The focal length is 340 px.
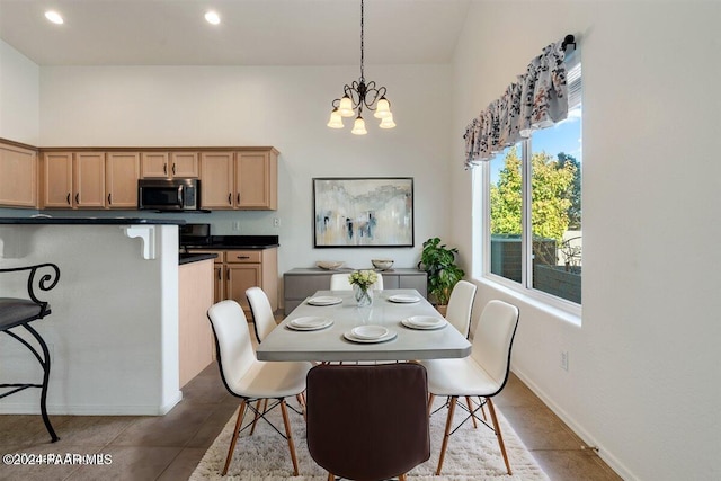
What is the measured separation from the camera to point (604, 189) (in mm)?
1729

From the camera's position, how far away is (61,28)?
13.6 ft

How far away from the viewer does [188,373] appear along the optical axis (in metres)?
2.65

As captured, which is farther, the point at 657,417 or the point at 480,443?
the point at 480,443

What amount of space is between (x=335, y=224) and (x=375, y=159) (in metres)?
1.06

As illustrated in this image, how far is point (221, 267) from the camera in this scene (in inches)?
164

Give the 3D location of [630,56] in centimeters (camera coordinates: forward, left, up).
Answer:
(154, -121, 82)

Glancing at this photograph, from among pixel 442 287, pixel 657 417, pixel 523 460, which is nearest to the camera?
pixel 657 417

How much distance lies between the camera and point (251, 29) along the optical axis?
4.15m

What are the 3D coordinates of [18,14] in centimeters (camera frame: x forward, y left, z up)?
(394, 392, 260)

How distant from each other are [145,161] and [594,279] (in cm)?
488

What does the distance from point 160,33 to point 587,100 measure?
4.70m

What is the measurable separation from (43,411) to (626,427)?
2.99 m

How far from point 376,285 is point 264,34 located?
3.45 m

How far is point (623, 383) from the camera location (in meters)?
1.58

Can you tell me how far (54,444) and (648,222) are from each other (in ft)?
10.3

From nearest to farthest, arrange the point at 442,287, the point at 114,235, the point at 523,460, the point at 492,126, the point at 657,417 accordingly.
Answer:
the point at 657,417 < the point at 523,460 < the point at 114,235 < the point at 492,126 < the point at 442,287

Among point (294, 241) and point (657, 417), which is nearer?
point (657, 417)

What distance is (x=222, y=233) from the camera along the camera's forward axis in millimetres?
4773

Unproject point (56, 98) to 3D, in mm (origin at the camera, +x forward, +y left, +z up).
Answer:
(4730, 4184, 1956)

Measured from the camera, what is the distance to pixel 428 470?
1.63 meters

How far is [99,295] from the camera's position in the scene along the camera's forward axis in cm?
217

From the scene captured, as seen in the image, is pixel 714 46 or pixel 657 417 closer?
pixel 714 46
